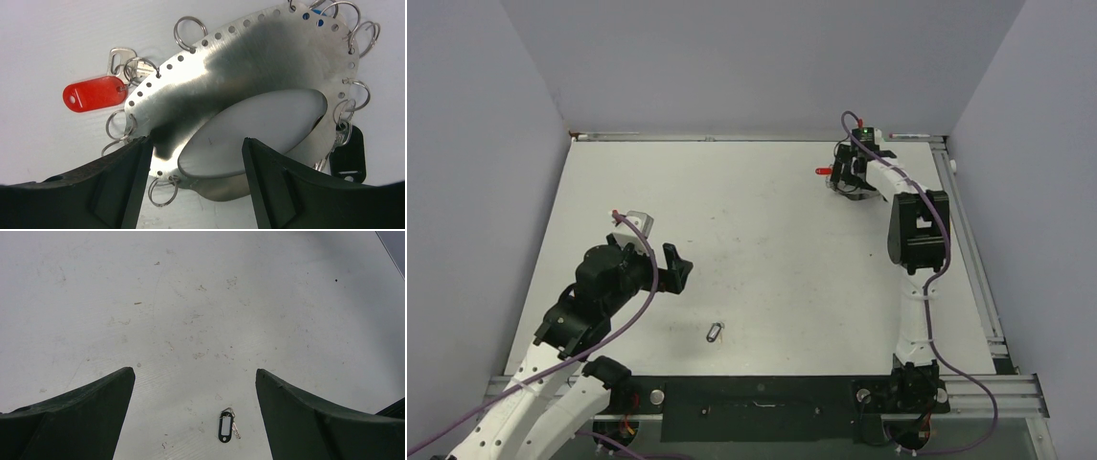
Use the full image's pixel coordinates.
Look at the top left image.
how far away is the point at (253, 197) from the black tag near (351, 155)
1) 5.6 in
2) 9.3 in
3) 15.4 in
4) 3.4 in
4
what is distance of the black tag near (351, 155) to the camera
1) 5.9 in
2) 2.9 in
1
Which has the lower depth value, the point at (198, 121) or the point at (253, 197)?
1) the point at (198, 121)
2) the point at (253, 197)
2
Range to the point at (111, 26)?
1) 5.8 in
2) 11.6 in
1
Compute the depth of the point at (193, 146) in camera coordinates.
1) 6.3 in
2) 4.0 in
1
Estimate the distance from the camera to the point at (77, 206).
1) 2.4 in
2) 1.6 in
1
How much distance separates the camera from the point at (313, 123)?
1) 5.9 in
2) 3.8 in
1
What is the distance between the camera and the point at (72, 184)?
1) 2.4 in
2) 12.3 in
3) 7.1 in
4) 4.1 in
1
